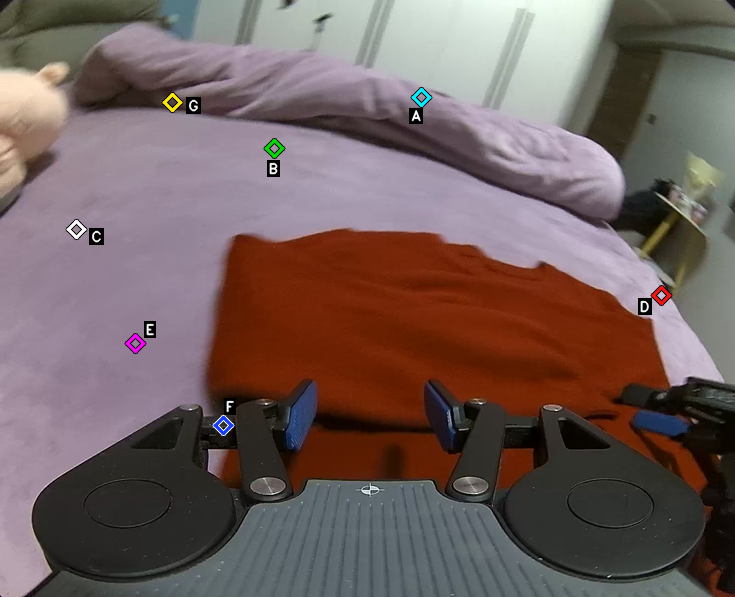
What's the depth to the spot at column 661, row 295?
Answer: 0.535 m
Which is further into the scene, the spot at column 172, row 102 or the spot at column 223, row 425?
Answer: The spot at column 172, row 102
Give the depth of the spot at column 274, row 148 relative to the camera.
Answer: 0.532 m
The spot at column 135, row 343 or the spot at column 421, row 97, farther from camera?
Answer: The spot at column 421, row 97
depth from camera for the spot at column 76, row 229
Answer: 0.250 m
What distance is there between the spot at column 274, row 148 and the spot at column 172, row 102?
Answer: 0.381 m
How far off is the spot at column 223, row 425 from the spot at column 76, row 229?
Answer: 0.322 m
